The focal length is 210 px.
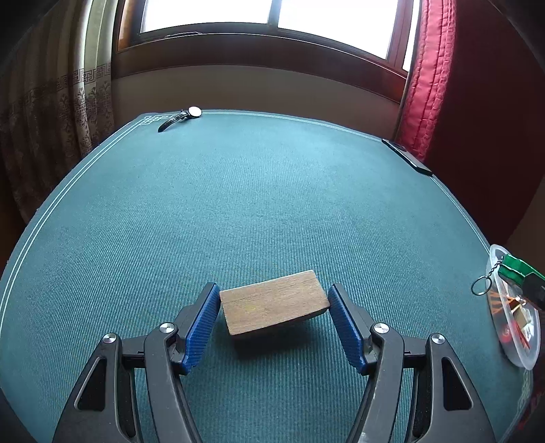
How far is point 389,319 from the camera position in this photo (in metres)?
0.136

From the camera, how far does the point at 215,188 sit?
213 mm

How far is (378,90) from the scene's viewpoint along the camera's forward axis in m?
0.546

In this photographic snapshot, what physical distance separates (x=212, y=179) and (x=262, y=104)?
0.499 m

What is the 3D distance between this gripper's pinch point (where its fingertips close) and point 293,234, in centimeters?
6.4

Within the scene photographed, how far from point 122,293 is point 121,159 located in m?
0.230

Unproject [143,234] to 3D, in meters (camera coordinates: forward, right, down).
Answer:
(0.157, -0.112, 0.003)

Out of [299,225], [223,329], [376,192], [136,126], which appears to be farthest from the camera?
[136,126]

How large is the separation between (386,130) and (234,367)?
33.09 inches

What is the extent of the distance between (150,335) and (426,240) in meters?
0.285

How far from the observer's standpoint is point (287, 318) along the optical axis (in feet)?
0.342

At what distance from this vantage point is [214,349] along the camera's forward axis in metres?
0.107

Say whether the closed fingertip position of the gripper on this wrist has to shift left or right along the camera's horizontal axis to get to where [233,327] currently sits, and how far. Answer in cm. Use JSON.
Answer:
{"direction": "left", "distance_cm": 2.0}

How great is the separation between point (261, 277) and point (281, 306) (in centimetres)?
4.3

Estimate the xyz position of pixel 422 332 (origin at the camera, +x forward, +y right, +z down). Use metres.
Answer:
(0.128, 0.126, 0.085)

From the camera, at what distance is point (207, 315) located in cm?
9.6

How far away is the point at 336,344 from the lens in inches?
4.72

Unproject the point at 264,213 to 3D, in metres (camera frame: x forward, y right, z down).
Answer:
(0.197, -0.008, -0.017)

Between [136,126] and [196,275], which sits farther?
[136,126]

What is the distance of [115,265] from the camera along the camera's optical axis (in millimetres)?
131

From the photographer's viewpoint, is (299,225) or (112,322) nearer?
(112,322)

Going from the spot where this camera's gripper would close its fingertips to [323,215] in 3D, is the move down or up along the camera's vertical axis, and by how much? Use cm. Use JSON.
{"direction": "up", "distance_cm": 5.0}

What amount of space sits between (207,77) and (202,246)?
62.0 centimetres

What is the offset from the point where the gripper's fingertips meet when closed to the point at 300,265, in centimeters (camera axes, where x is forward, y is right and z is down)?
(3.0, 2.1, -0.8)

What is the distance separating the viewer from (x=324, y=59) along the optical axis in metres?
0.486

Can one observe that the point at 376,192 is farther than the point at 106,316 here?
Yes

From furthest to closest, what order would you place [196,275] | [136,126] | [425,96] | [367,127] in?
[367,127] > [425,96] > [136,126] > [196,275]
